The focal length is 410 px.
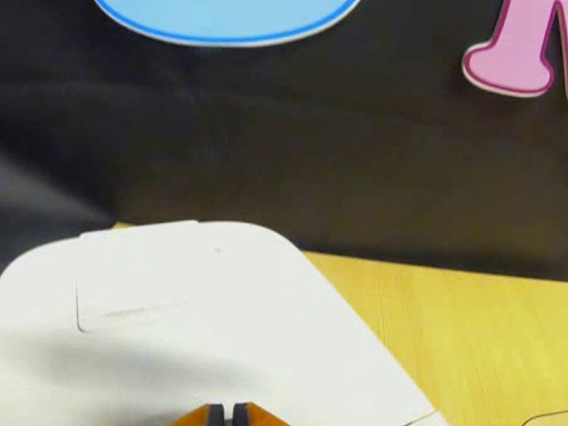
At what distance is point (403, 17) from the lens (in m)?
0.343

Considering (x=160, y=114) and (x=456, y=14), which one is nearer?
(x=456, y=14)

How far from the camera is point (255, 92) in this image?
0.413 m

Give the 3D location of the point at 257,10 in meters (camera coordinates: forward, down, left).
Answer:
(0.340, -0.219, 0.019)

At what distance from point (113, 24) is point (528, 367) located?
707mm

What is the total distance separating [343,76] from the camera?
1.292ft

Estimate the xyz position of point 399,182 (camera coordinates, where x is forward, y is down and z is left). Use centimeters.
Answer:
(49.0, -4.4, -14.6)

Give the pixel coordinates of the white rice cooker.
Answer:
(179, 343)

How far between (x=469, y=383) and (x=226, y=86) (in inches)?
19.67

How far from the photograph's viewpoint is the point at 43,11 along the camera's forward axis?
0.333 meters

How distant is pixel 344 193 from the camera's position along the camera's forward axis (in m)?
0.510

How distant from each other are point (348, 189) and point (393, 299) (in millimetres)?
189

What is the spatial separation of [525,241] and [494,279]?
3.85 inches

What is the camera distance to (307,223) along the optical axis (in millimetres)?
553

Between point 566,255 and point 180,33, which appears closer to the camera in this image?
point 180,33

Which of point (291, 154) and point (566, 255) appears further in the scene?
point (566, 255)

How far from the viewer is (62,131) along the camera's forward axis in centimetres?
45.1

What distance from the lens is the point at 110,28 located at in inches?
13.98
